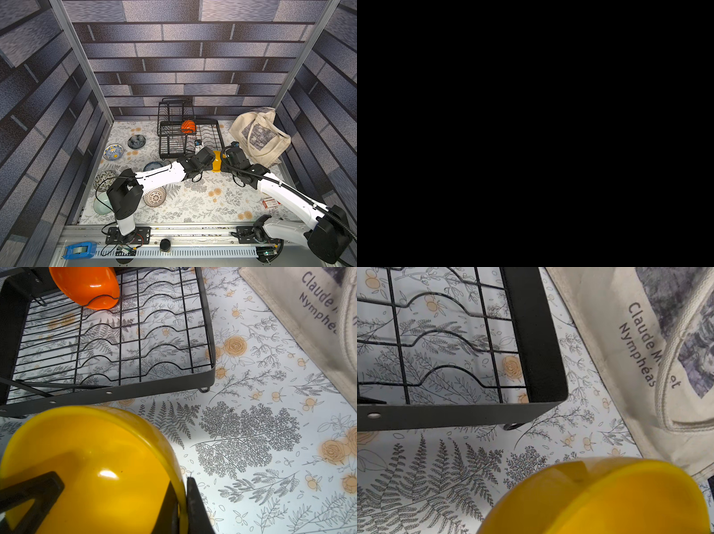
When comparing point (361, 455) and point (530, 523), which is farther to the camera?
point (361, 455)

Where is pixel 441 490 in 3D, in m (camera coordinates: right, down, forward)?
(-0.081, 0.073, 0.222)

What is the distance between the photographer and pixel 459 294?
30.3 cm

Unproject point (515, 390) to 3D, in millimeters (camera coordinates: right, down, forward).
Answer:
(-24, -9, 307)

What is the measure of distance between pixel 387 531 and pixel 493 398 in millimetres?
154

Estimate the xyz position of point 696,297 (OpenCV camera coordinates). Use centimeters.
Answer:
(14.8, -8.9, 32.6)

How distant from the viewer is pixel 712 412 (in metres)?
0.377

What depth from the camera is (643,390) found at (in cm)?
37.8

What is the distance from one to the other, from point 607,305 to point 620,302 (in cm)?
1.4

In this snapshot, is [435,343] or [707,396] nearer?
[435,343]

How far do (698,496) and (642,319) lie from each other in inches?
10.61

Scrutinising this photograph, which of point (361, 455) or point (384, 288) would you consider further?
point (384, 288)

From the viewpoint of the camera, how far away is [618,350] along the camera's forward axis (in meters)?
0.381

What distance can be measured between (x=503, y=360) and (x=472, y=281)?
8.8 cm

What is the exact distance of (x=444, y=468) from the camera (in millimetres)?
230

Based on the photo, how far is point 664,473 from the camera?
0.352 ft

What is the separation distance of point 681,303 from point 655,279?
0.037 metres

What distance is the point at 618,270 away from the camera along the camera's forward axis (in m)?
0.360

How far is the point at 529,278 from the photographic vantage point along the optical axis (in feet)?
0.941

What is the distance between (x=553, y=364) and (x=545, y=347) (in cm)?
1.9

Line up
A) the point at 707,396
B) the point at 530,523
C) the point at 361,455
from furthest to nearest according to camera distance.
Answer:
the point at 707,396, the point at 361,455, the point at 530,523

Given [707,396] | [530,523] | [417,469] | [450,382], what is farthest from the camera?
[707,396]

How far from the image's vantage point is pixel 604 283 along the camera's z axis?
37.0cm
